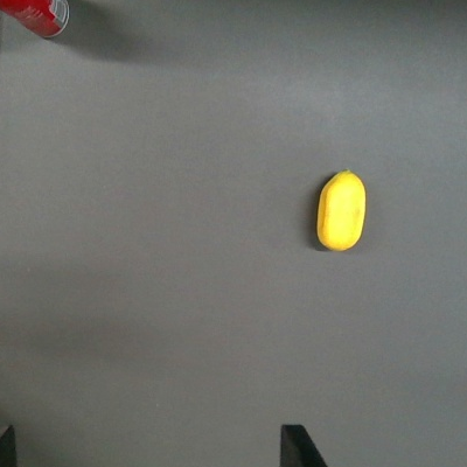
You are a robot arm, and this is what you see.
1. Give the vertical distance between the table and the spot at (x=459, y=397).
Its height is 0.0 cm.
